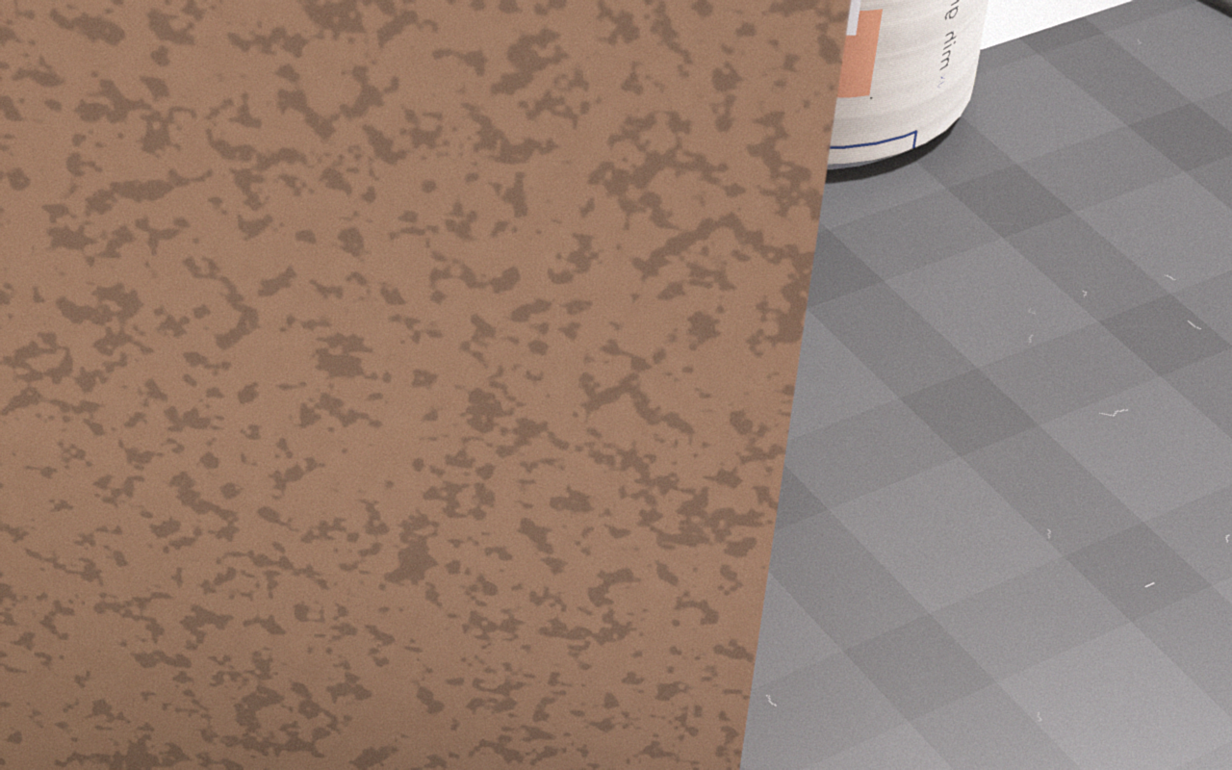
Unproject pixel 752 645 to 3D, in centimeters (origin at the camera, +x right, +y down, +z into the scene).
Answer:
(2.0, 3.8, 43.2)

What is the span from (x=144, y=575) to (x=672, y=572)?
77 mm

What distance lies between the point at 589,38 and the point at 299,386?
0.071 meters

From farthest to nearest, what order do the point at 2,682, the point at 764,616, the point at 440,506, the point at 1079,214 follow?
the point at 1079,214 → the point at 764,616 → the point at 2,682 → the point at 440,506

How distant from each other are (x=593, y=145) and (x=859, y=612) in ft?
0.757

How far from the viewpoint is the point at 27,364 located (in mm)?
407

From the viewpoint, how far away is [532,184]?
15.01 inches

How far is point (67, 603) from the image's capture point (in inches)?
17.17

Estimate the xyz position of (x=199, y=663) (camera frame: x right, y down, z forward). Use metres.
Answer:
(-0.062, 0.042, 0.443)

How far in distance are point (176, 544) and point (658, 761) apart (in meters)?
0.081

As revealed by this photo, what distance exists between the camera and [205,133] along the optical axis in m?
0.380

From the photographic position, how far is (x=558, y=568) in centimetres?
42.5

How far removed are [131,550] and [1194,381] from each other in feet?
0.980

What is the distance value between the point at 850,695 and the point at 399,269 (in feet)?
0.682

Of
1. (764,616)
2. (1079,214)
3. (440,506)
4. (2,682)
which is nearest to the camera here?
(440,506)

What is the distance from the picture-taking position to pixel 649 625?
431 mm

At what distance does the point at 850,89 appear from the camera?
0.680 m

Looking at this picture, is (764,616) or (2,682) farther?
(764,616)

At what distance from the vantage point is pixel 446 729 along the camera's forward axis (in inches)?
17.64

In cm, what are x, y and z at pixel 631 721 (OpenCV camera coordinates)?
(0.2, 5.0, 44.4)

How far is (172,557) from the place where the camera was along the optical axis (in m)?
0.429
